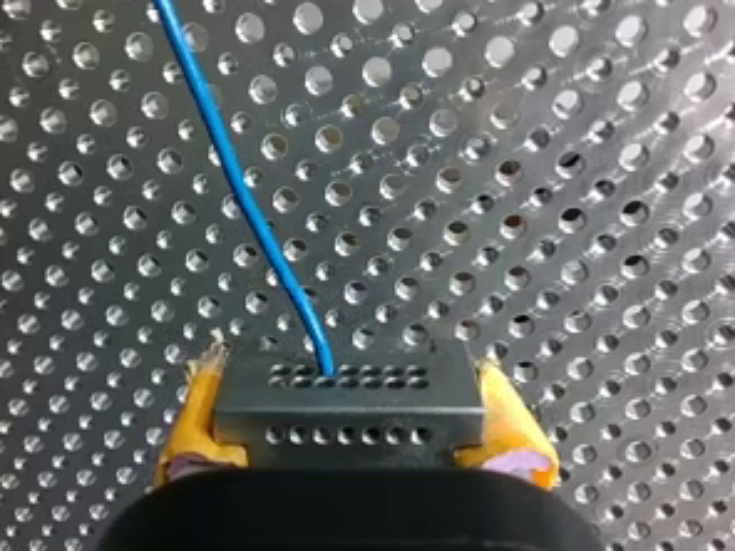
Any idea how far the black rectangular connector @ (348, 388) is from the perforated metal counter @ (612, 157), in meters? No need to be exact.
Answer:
0.17 meters
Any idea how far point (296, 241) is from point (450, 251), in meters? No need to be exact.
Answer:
0.06 meters
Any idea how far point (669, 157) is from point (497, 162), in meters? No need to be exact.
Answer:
0.06 meters
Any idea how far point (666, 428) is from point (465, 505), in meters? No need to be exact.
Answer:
0.25 meters
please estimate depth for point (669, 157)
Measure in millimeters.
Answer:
253 millimeters
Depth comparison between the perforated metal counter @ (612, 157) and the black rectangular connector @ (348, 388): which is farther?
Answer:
the perforated metal counter
